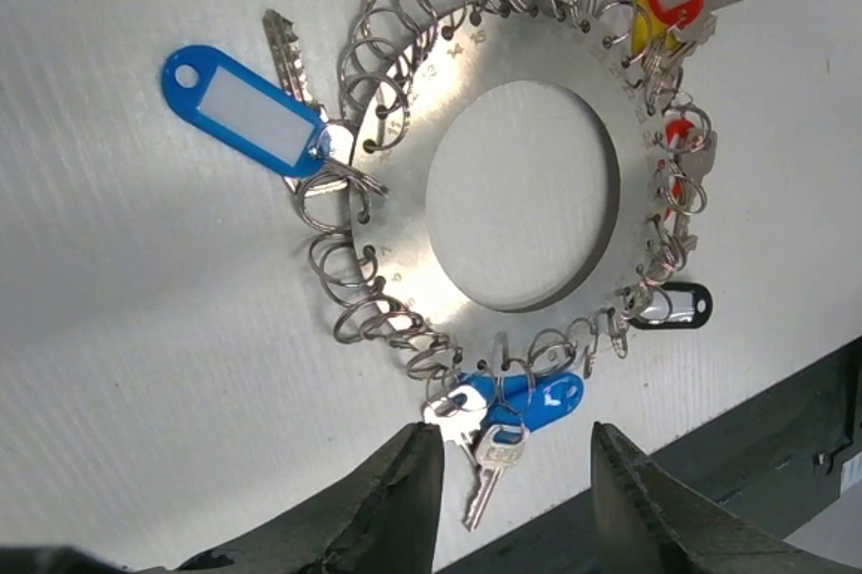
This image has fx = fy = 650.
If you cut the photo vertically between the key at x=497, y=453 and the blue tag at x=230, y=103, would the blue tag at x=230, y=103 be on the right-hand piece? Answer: no
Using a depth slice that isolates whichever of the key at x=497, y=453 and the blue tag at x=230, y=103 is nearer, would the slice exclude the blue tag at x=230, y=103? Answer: no
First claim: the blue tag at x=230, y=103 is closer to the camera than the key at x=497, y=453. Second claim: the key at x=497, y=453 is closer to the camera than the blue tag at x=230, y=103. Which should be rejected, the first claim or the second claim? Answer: the second claim
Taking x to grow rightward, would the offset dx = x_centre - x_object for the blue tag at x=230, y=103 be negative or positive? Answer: positive
